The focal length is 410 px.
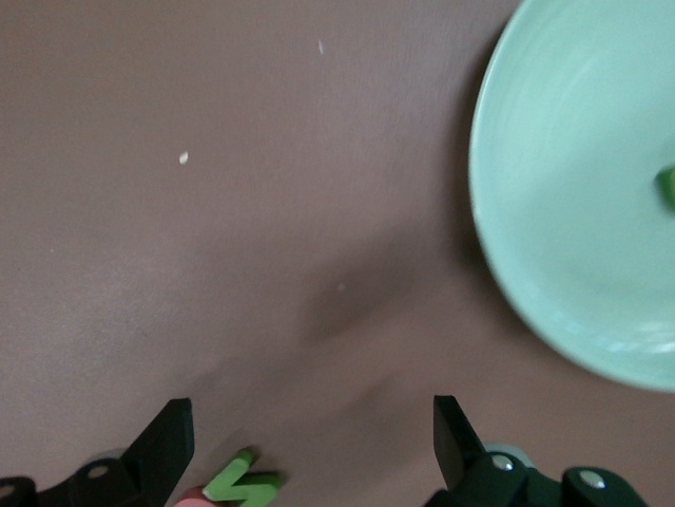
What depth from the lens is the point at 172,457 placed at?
0.429 feet

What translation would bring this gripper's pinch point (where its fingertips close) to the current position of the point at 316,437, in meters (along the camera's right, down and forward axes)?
(-0.001, 0.037, 0.051)

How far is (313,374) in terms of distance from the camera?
209 mm

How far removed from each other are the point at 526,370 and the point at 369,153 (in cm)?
13.2

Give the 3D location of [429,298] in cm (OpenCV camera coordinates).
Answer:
(4.4, 2.1, 20.0)

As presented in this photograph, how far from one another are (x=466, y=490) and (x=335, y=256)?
12.5cm

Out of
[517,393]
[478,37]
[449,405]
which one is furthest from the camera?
[517,393]

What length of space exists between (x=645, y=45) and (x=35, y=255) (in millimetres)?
303

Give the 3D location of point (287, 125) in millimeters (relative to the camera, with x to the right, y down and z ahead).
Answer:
(-25, -61, 191)

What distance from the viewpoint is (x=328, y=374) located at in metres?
0.209

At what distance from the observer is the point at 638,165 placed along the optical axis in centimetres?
18.3

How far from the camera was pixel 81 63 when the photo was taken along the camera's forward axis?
0.191 metres

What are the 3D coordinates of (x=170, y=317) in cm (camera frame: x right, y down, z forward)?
(-8.7, 3.2, 20.8)

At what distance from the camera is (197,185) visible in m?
0.197

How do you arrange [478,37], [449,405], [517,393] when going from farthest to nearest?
[517,393] → [478,37] → [449,405]

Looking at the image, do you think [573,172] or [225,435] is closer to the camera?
[573,172]

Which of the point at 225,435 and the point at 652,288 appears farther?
the point at 225,435

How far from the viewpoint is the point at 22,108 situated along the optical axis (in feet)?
0.640

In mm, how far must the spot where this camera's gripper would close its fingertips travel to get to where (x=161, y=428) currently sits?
59

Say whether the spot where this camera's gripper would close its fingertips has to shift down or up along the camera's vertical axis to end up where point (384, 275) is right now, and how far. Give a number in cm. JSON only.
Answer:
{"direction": "up", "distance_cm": 5.0}

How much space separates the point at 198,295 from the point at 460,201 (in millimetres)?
136

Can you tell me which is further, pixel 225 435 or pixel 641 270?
pixel 225 435

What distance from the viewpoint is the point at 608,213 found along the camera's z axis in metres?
0.186

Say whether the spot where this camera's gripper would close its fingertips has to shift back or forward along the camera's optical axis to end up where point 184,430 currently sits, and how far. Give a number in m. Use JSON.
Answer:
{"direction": "back", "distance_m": 0.024}

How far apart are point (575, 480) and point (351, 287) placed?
12.3cm

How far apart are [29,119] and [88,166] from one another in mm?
35

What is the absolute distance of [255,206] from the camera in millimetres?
197
